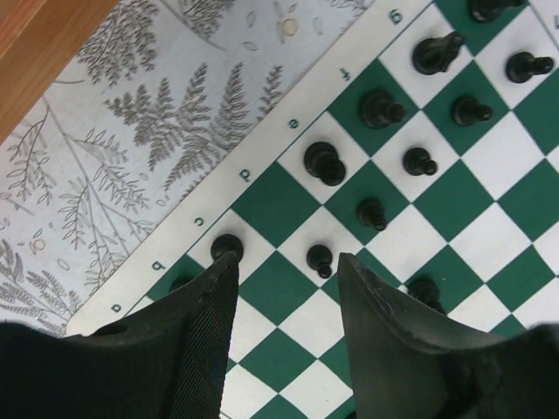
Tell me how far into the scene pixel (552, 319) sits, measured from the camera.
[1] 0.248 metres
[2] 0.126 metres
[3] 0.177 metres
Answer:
[1] 0.248 metres
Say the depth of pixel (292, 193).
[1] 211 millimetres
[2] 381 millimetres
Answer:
[1] 211 millimetres
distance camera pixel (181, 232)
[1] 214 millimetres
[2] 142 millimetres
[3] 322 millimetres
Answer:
[1] 214 millimetres
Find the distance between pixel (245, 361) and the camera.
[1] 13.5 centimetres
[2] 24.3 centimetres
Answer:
[2] 24.3 centimetres
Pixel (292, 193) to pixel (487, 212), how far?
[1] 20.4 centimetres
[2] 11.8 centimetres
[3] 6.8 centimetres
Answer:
[2] 11.8 centimetres
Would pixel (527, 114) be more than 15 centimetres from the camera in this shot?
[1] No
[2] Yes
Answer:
[2] Yes
